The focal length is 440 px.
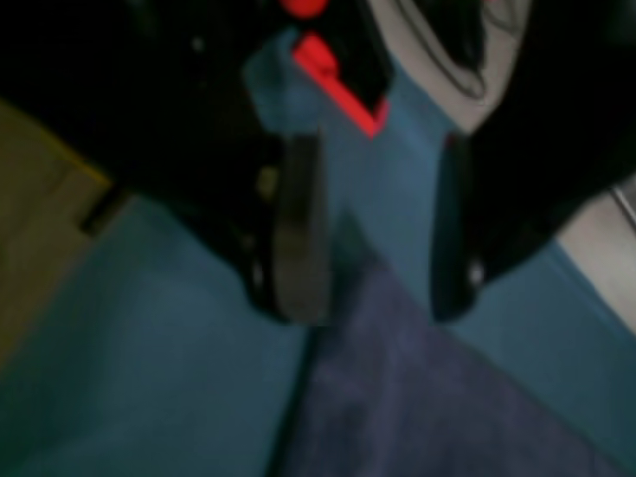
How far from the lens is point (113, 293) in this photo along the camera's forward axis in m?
0.128

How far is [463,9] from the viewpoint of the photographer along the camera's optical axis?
0.395 metres

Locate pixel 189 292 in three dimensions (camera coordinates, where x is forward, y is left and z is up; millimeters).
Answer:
(140, 39, -16)

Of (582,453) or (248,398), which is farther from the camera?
(582,453)

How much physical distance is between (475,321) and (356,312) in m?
0.100

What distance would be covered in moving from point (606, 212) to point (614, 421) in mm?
412

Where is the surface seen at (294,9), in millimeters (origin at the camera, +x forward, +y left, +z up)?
(206, 10, 101)

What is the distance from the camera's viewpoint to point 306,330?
0.161m

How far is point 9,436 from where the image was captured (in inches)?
4.08

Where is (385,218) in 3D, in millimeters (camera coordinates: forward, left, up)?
(224, -34, 10)

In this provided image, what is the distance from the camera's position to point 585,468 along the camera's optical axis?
26.3 cm

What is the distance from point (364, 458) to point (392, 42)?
0.910 feet

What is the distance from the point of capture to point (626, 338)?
1.439ft

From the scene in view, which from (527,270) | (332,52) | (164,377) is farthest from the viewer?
(527,270)

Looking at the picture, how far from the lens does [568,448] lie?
25.9 centimetres

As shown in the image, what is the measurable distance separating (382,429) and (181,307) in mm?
88

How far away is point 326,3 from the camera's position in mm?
203

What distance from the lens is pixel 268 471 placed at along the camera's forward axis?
0.438ft

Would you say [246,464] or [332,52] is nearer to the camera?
[246,464]

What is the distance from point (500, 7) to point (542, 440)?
52.1 centimetres

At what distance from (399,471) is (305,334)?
0.207ft

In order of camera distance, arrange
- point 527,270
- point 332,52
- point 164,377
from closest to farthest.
point 164,377, point 332,52, point 527,270

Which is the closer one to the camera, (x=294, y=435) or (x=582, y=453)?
(x=294, y=435)
